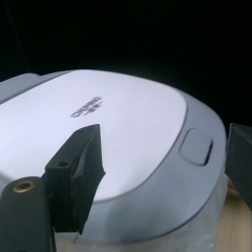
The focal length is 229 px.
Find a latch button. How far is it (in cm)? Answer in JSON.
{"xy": [196, 146], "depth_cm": 17.5}
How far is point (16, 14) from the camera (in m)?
1.32
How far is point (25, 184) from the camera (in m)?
0.07
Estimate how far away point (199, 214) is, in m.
0.14
